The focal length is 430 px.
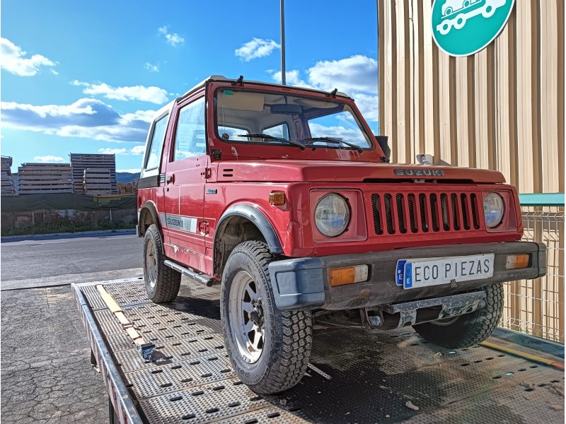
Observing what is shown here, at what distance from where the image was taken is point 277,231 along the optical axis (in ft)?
7.23

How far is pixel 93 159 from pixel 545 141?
75.2 feet

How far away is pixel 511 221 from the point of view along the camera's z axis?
279 cm

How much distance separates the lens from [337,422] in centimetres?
207

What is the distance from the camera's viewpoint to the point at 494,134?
175 inches

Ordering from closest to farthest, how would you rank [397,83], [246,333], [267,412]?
[267,412] → [246,333] → [397,83]

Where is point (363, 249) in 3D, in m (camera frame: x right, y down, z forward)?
(0.41, 0.19, 2.21)

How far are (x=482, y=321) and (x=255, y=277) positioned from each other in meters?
1.60

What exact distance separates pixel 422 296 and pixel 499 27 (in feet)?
11.2

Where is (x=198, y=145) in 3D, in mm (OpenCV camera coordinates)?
(-690, -540, 3494)

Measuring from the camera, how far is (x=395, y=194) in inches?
91.7

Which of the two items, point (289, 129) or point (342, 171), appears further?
point (289, 129)

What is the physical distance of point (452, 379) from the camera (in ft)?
8.08

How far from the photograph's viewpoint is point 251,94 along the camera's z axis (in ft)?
11.9

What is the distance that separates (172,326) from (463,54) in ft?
13.5

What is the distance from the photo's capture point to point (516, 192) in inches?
111

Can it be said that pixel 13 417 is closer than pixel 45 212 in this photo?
Yes

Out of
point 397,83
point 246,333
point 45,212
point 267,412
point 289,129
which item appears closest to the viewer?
point 267,412

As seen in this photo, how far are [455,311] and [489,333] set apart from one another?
20.8 inches

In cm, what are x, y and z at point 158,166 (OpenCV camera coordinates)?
(-130, -48, 448)

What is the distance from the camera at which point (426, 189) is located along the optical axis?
7.93 ft

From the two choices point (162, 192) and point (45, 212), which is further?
point (45, 212)

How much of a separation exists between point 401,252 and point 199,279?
5.50 feet
